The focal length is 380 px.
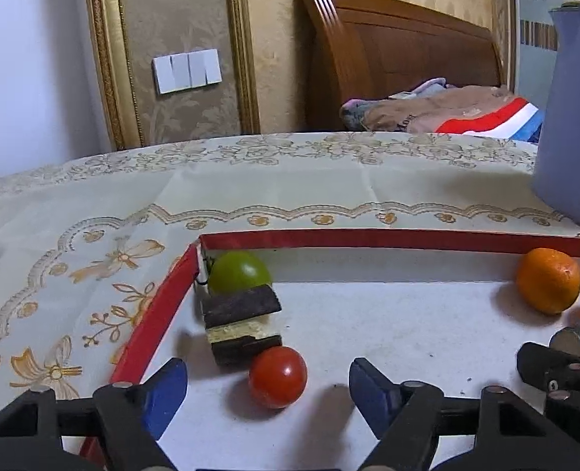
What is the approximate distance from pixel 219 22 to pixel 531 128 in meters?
1.346

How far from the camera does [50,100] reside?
0.702 meters

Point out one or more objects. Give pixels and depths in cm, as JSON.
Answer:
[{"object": "shallow red-rimmed tray", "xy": [373, 238], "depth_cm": 22.1}, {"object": "green fruit", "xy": [240, 270], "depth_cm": 19.6}, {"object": "red tomato", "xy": [278, 377], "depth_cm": 14.4}, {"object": "white switch panel", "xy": [187, 71], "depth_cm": 82.9}, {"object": "cut dark-skinned chunk", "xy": [241, 325], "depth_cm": 16.4}, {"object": "floral tablecloth", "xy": [21, 252], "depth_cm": 29.4}]

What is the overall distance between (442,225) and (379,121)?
78.7 cm

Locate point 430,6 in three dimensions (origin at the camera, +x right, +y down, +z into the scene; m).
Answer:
(0.709, -1.164, 1.543)

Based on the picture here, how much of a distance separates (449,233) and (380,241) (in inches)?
1.75

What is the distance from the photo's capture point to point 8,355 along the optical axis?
7.15 inches

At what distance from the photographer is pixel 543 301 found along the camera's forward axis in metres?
0.184

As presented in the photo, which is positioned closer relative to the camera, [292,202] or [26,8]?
[292,202]

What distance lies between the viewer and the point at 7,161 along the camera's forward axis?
664 mm

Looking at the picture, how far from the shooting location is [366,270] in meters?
0.227

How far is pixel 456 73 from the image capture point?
1637 millimetres

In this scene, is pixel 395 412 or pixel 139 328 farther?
pixel 139 328

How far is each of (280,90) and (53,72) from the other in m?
0.656

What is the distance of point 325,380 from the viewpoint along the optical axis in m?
0.168

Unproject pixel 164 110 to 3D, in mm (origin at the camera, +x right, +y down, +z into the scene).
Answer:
(-292, -303, 829)

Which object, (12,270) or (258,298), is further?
(12,270)

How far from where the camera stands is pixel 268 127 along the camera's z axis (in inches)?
43.47
